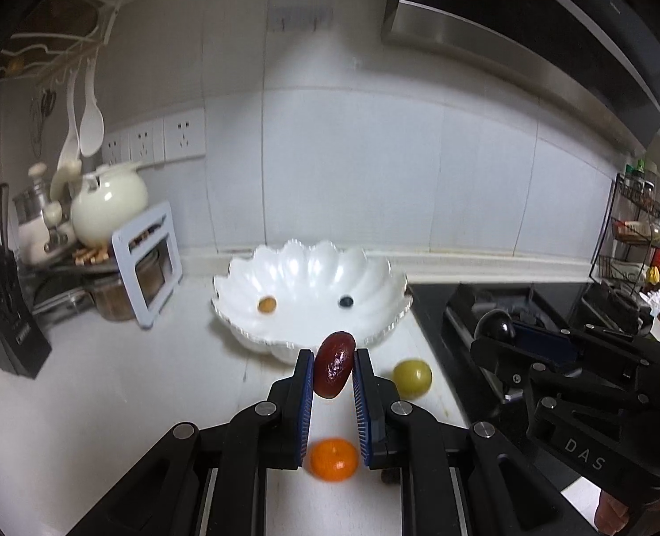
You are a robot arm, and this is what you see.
**In this picture, how far from the camera is the point at (218, 353)? No need to be exact. Reply in plain English.**
The point at (218, 353) is at a depth of 34 cm.

**Is the point at (491, 350) or is the point at (227, 187) the farther one from the camera? Reply in plain English.**
Seen from the camera, of the point at (491, 350) and the point at (227, 187) the further one is the point at (227, 187).

**I'm trying to figure out if the point at (426, 101) or the point at (282, 446) is closer to the camera. Which? Reply in plain English.**
From the camera's viewpoint, the closer of the point at (426, 101) and the point at (282, 446) is the point at (282, 446).

**Does the point at (353, 470) lie beyond 10 cm of the camera?**
yes

